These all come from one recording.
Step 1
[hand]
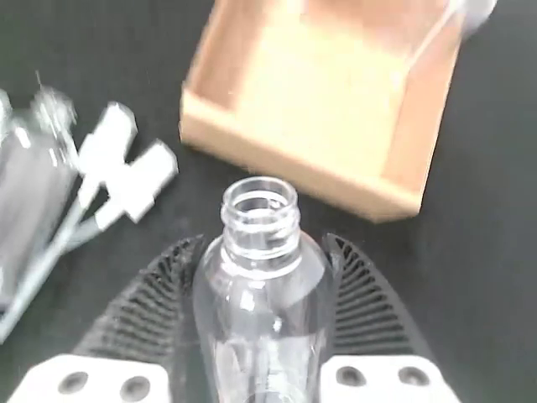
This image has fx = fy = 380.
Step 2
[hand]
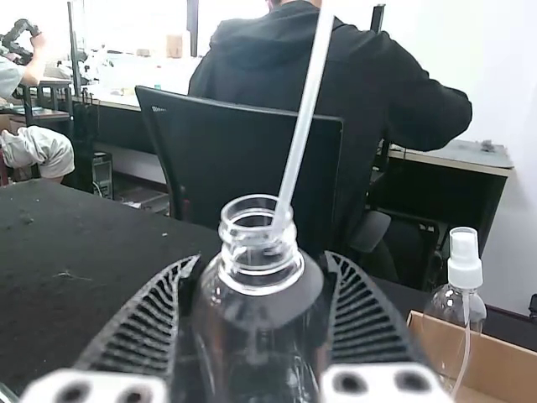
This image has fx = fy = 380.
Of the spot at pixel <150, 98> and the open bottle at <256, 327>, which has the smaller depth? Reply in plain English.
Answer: Weighing the spot at pixel <150, 98> against the open bottle at <256, 327> for camera distance, the nearer is the open bottle at <256, 327>.
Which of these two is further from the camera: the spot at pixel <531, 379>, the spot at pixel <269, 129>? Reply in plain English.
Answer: Comparing the spot at pixel <269, 129> and the spot at pixel <531, 379>, the more distant object is the spot at pixel <269, 129>.
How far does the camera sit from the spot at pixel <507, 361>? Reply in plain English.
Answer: Looking through the camera, the spot at pixel <507, 361> is about 31.4 centimeters away.
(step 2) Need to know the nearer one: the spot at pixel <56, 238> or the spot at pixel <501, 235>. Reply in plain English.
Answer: When the spot at pixel <56, 238> and the spot at pixel <501, 235> are compared by distance to the camera, the closer is the spot at pixel <56, 238>.
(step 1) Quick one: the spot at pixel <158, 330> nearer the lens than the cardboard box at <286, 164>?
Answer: Yes.
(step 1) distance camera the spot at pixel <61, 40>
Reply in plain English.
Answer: The spot at pixel <61, 40> sits 24.9 centimeters from the camera.
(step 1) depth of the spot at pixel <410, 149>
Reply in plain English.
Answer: The camera sees the spot at pixel <410, 149> at a depth of 26.0 centimeters.
